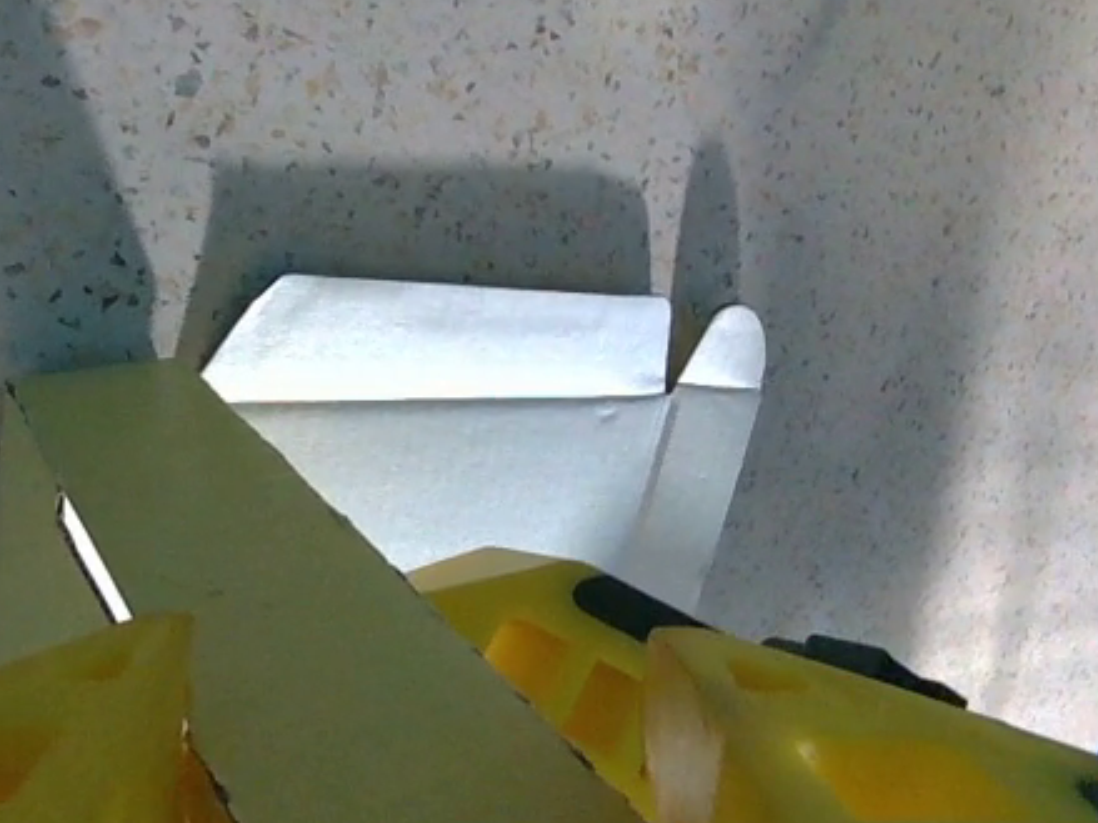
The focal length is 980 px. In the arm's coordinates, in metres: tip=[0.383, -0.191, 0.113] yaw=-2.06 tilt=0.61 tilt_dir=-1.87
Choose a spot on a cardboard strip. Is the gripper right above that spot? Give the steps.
Cardboard strip: pixel (368, 699)
Spot straight below the gripper: (428, 676)
Gap right in the image ≈ -0.007 m
Gap up in the image ≈ 0.000 m
Image right, in the arm's axes = (cos(yaw), sin(yaw)) = (cos(-2.06), sin(-2.06)) = (-0.470, -0.883)
Image up, in the arm's axes = (-sin(yaw), cos(yaw)) = (0.883, -0.470)
Move = gap right × image right + gap up × image up = -0.007 × (-0.470, -0.883) + 0.000 × (0.883, -0.470) = (0.003, 0.006) m
Goal = tip + move = (0.383, -0.191) + (0.003, 0.006) = (0.386, -0.185) m
Length of the move = √(0.003² + 0.006²) = 0.007 m
Lined up (within 0.02 m)? 0.007 < 0.02, so yes
